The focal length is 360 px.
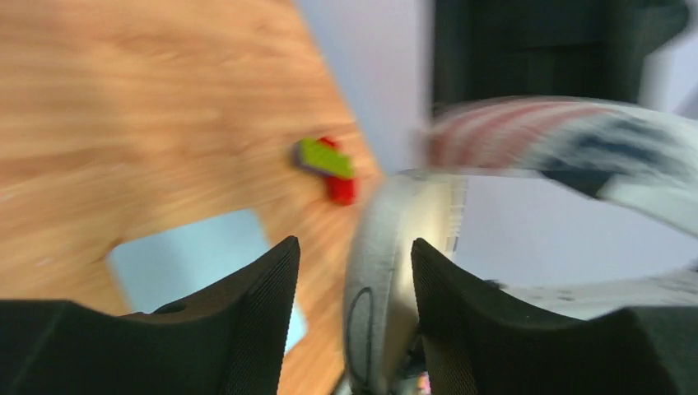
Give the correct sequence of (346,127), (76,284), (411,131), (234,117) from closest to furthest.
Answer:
(76,284) < (234,117) < (346,127) < (411,131)

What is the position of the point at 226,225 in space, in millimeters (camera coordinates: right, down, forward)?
(-114, 22, 315)

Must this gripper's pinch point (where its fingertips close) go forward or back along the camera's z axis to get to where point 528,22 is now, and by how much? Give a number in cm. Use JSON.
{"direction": "forward", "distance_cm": 3.1}

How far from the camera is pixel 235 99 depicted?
0.400m

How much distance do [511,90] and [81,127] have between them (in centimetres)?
27.8

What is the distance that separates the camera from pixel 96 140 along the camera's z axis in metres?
0.248

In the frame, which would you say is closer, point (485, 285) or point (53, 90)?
point (485, 285)

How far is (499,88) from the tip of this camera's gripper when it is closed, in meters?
0.120

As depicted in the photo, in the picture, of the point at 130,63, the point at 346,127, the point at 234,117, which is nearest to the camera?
the point at 130,63

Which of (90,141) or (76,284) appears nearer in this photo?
(76,284)

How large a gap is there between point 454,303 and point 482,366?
0.069 ft

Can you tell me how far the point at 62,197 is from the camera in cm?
21.6

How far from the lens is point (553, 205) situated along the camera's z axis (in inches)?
24.92

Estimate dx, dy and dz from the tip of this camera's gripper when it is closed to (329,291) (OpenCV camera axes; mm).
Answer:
(-28, 84, 254)

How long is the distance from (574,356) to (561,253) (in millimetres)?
704

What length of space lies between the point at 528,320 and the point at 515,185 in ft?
2.094

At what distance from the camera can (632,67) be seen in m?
0.135

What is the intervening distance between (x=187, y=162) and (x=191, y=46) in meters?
0.148

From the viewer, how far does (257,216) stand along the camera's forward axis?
0.353 meters

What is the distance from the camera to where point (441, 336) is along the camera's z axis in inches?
3.98

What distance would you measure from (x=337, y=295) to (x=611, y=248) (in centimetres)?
51.4

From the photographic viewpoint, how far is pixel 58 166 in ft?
0.724

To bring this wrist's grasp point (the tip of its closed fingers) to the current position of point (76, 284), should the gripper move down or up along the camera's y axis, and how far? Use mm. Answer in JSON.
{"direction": "down", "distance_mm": 30}

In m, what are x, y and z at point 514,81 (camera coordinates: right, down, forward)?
(0.085, -0.064, 0.189)

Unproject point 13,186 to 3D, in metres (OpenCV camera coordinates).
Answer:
(-0.192, -0.008, 0.198)

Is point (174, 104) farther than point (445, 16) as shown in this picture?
Yes

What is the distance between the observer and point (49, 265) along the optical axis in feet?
0.646
